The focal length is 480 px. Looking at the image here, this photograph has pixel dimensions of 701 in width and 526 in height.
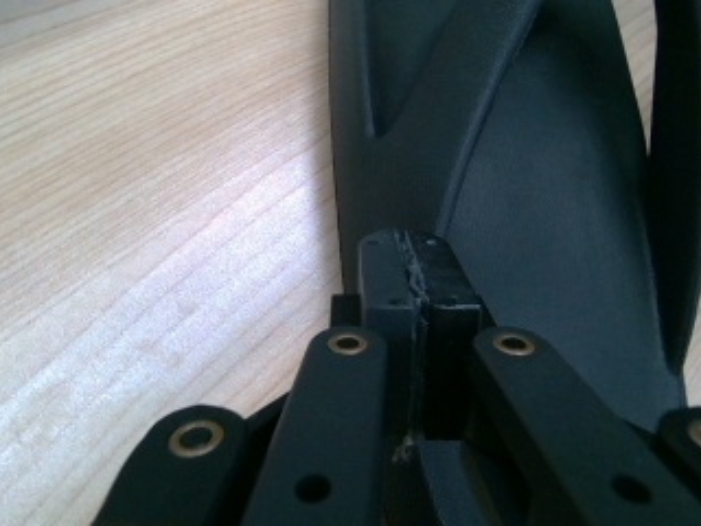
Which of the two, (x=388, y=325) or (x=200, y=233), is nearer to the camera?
(x=388, y=325)

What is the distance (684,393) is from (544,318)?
0.058 m

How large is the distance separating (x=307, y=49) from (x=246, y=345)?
0.108 metres

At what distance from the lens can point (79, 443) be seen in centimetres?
11.4

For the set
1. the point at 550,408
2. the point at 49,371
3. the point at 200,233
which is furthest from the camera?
the point at 200,233

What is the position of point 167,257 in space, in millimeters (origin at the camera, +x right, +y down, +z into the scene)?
(-51, -2, 134)

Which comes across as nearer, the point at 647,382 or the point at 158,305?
the point at 158,305

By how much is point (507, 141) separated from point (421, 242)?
0.081 m

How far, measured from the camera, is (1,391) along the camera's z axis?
0.113m

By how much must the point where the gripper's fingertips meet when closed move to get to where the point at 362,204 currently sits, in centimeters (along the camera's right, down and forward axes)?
(-0.7, -1.8, 1.8)

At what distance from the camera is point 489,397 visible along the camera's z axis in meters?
0.067

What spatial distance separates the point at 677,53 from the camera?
0.146 m

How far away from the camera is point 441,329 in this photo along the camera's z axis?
0.262 ft

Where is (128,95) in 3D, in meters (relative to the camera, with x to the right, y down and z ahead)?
(-0.069, -0.052, 0.147)

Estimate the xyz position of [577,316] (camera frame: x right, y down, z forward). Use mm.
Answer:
(72, 17, 149)

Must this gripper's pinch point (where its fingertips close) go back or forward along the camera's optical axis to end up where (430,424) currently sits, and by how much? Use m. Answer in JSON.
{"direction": "back", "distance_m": 0.026}

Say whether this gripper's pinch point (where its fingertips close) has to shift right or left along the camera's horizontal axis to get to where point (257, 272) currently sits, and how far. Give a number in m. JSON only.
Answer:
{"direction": "left", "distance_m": 0.037}

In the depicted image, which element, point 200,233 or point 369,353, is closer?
point 369,353

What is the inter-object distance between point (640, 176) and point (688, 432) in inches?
5.45

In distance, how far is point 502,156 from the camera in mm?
159

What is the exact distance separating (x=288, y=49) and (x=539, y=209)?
0.104 meters

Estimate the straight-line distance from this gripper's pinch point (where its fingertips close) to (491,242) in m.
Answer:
0.050

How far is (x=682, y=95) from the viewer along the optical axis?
14.7cm

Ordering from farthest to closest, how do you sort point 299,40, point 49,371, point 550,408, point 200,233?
1. point 299,40
2. point 200,233
3. point 49,371
4. point 550,408

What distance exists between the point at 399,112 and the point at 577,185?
0.244 ft

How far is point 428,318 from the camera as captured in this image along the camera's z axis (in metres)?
0.080

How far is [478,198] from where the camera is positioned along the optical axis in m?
0.151
